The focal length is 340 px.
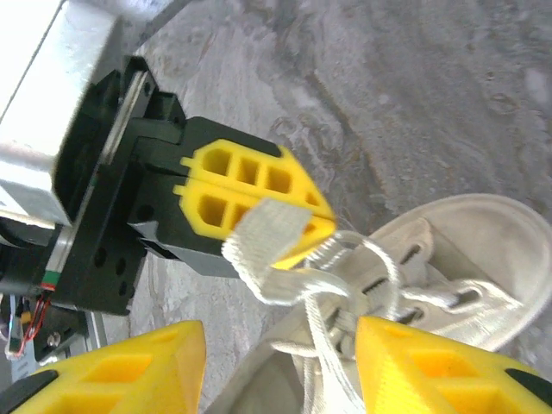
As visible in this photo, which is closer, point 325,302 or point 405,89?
point 325,302

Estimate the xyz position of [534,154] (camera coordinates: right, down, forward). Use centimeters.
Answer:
(18.5, -3.8, 24.0)

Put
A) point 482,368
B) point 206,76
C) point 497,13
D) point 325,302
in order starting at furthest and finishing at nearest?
point 206,76
point 497,13
point 325,302
point 482,368

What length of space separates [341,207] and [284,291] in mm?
173

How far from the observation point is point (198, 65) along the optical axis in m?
0.44

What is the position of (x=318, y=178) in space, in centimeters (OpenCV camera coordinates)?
(3.8, -2.7, 30.8)

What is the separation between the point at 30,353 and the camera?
0.39 m

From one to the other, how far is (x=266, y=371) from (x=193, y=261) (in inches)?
4.27

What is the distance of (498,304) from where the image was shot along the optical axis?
0.18 meters

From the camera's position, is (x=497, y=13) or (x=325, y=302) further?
(x=497, y=13)

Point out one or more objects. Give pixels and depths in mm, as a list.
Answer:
- sneaker (470, 233): 194 mm

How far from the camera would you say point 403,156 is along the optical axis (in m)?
0.28

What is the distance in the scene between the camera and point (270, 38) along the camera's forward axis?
401mm

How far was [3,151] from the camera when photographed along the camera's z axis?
6.9 cm

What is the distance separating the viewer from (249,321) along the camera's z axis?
0.29 meters

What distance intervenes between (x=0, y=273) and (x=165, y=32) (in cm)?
47.6

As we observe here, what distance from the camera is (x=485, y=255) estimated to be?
0.19 m

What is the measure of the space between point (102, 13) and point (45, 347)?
417 mm
